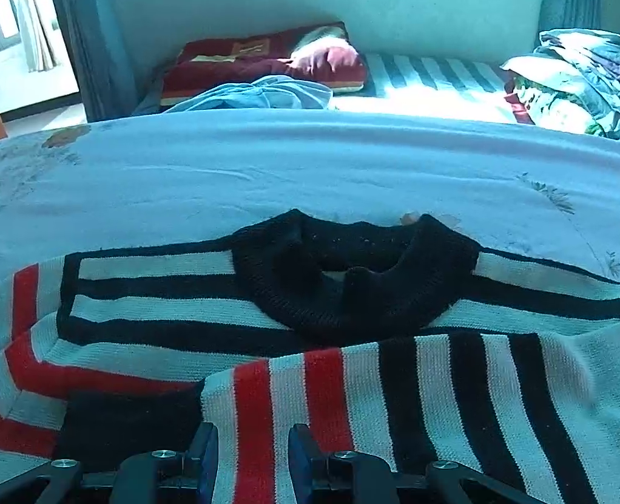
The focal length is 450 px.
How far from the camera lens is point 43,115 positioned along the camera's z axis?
109.27 inches

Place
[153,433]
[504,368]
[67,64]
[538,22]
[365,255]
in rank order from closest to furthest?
[153,433] → [504,368] → [365,255] → [538,22] → [67,64]

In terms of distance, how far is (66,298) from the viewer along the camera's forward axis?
0.898 feet

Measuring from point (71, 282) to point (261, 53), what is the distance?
137.9 centimetres

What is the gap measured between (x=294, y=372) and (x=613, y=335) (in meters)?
0.191

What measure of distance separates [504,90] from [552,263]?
51.76 inches

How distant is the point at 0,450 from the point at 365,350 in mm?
205

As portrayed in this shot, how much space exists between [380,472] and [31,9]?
4107mm

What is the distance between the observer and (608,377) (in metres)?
0.208

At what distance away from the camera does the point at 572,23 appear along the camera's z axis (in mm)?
1431

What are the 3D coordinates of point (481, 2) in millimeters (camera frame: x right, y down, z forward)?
(704, -1018, 1530)

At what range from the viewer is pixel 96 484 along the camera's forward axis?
72mm

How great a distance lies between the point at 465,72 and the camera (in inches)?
58.79

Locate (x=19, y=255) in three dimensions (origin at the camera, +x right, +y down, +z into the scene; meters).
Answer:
(-0.239, -0.005, 0.322)

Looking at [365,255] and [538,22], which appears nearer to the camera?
[365,255]

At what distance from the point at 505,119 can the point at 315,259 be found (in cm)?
111.9

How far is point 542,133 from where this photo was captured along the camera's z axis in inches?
17.45

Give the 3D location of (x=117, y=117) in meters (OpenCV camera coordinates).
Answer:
(-0.770, -0.583, 1.705)

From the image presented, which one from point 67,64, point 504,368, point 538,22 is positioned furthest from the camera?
point 67,64

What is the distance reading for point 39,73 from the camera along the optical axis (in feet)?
10.050

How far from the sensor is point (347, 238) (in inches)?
11.97

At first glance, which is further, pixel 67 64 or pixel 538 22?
pixel 67 64

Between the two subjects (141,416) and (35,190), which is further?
(35,190)
